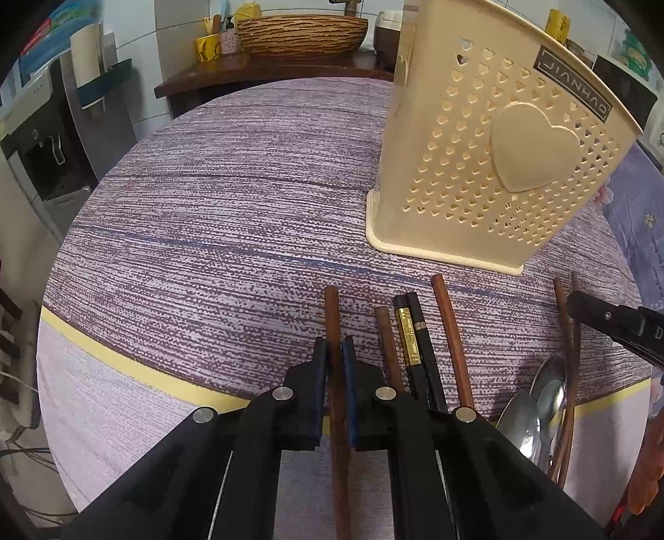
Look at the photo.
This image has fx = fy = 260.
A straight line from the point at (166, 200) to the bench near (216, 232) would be 7.1 cm long.
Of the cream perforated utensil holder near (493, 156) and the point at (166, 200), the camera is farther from the point at (166, 200).
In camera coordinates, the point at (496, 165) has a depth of 9.8 cm.
